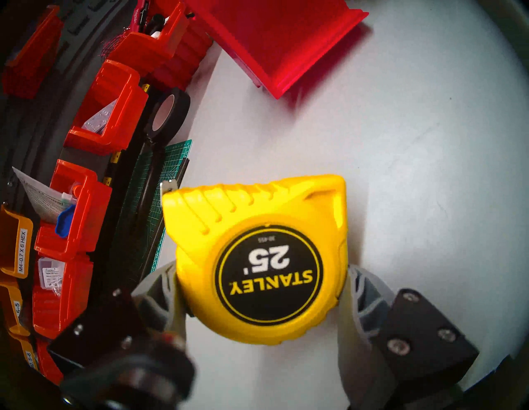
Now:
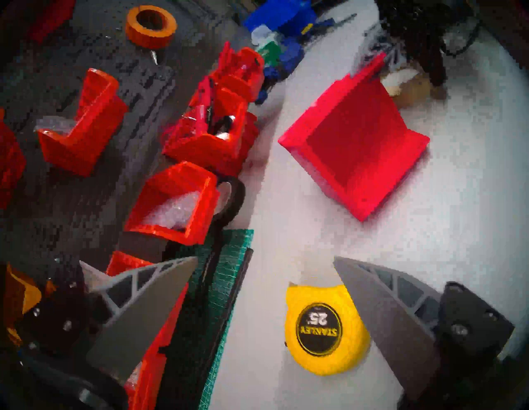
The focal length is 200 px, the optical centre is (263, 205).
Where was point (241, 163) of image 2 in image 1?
[190, 76]
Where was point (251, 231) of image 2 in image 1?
[189, 142]
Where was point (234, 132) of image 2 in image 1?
[167, 31]
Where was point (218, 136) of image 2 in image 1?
[150, 35]
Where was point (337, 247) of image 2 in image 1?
[261, 143]
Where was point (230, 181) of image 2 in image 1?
[174, 93]
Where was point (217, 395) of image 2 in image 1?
hidden
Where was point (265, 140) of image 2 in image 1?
[215, 49]
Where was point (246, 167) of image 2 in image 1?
[194, 79]
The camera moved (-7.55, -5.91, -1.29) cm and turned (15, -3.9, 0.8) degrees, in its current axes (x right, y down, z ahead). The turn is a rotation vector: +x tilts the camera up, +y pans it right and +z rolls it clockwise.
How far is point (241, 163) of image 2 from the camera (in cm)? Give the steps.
In image 1: (190, 76)
Lens distortion: too large to triangulate
Estimated depth ≈ 46.4 cm
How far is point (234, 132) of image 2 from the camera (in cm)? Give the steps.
In image 1: (167, 31)
Lens distortion: too large to triangulate
Estimated depth ≈ 31.4 cm
